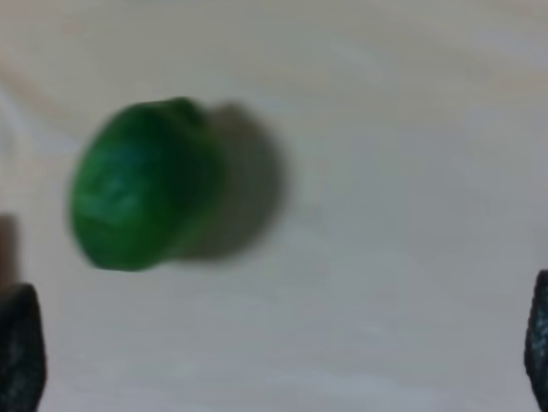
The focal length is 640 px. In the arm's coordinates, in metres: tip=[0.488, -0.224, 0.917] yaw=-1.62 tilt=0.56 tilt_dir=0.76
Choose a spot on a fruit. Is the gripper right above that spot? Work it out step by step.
Fruit: pixel (149, 180)
Where the gripper would land: (429, 217)
Gap right in the picture ≈ -0.103 m
Gap up in the picture ≈ 0.018 m
Picture right, in the arm's axes = (cos(yaw), sin(yaw)) = (cos(-1.62), sin(-1.62)) = (-0.049, -0.999)
Picture up, in the arm's axes = (-sin(yaw), cos(yaw)) = (0.999, -0.049)
Move = gap right × picture right + gap up × picture up = -0.103 × (-0.049, -0.999) + 0.018 × (0.999, -0.049) = (0.023, 0.102) m
New position = tip + move = (0.488, -0.224) + (0.023, 0.102) = (0.511, -0.122) m
Distance to move = √(0.023² + 0.102²) = 0.105 m
Lined up (within 0.02 m)? 0.105 ≥ 0.02, so no
